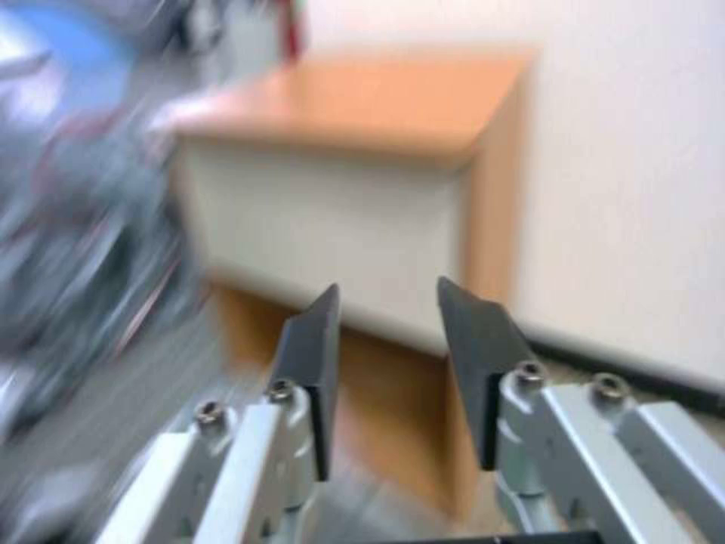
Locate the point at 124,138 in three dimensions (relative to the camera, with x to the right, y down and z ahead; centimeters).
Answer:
(-55.0, -23.5, 85.0)

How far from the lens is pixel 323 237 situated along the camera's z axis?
0.443 metres

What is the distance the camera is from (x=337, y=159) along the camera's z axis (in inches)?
14.97

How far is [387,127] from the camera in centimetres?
36.0

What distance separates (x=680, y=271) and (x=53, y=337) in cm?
113.4

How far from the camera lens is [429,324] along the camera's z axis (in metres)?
0.409

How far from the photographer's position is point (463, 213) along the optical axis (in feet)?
1.086

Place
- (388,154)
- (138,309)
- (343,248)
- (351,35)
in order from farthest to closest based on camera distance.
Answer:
(138,309), (351,35), (343,248), (388,154)

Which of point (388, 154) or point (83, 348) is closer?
point (388, 154)

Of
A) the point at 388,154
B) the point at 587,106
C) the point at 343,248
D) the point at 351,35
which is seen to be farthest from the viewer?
the point at 351,35

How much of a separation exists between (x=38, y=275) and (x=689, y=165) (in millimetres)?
1112

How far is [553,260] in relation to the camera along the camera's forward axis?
26.40 inches

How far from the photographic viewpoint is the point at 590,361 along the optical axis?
70.5cm

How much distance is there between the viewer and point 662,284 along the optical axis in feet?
1.950

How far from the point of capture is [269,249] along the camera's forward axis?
50.3 centimetres

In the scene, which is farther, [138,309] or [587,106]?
[138,309]

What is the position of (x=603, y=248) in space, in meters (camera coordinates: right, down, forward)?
(0.403, -0.033, 0.619)

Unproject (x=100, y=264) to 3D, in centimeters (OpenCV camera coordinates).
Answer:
(-58.4, -1.6, 81.7)

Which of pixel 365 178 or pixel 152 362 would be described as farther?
pixel 152 362

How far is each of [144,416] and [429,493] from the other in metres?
0.526

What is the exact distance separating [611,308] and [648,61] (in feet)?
1.018

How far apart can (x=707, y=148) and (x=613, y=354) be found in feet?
0.986

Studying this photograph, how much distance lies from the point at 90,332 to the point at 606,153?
3.364ft
